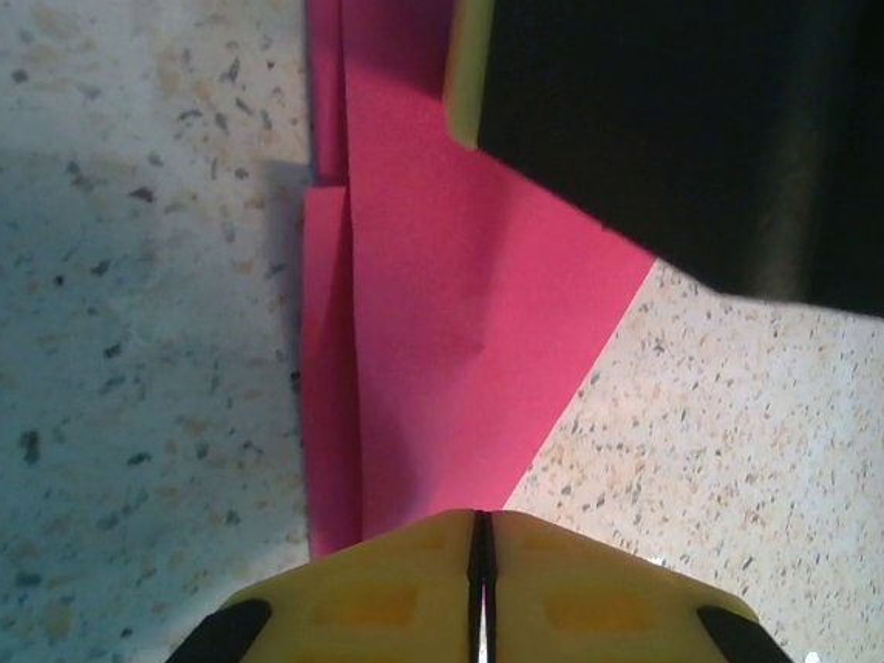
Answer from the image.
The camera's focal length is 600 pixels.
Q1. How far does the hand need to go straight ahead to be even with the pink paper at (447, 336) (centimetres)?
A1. 3.0

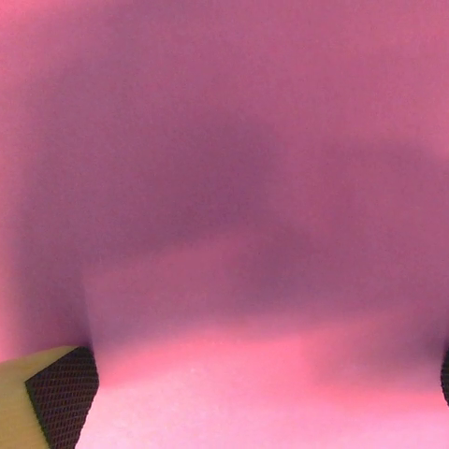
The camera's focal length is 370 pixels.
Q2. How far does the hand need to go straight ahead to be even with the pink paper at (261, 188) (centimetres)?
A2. 1.2

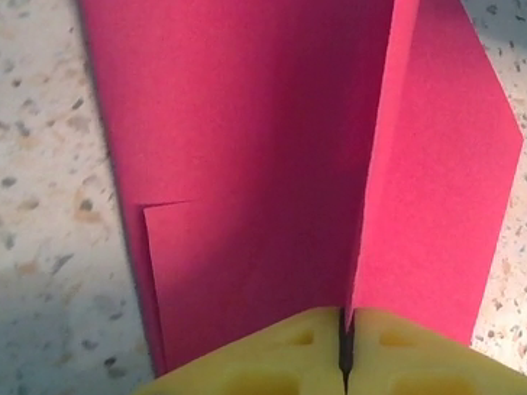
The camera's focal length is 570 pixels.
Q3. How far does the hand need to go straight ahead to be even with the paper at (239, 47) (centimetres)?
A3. 4.3

